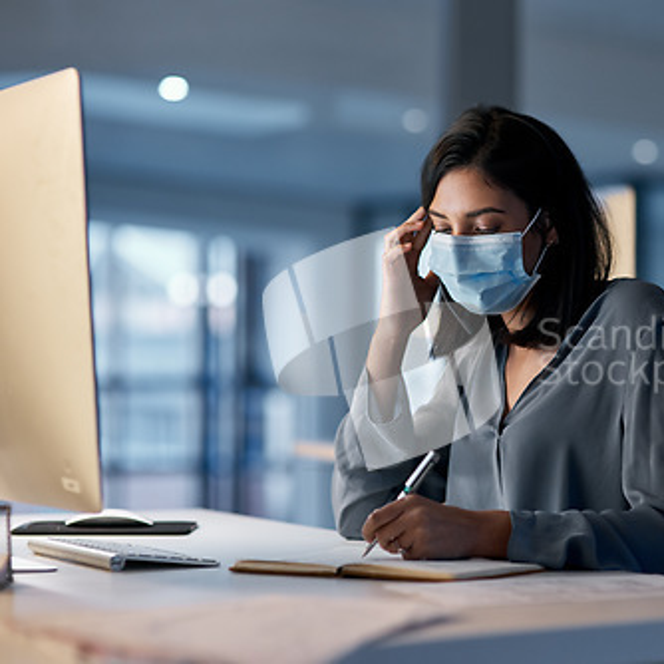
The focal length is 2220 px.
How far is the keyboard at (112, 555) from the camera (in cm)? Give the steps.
Edge pixels: (27, 546), (220, 564)
Physical size ~ 18.6 cm
Size in pixels = sqrt((220 - 27)**2 + (564 - 546)**2) = 194 px
Distance = focal length * physical size / size in pixels = 2220 * 18.6 / 194 = 212.8 cm
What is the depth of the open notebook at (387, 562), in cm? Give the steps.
Edge pixels: (243, 558), (542, 570)
Physical size ~ 27.4 cm
Size in pixels = sqrt((542 - 243)**2 + (570 - 558)**2) = 299 px
Distance = focal length * physical size / size in pixels = 2220 * 27.4 / 299 = 203.4 cm
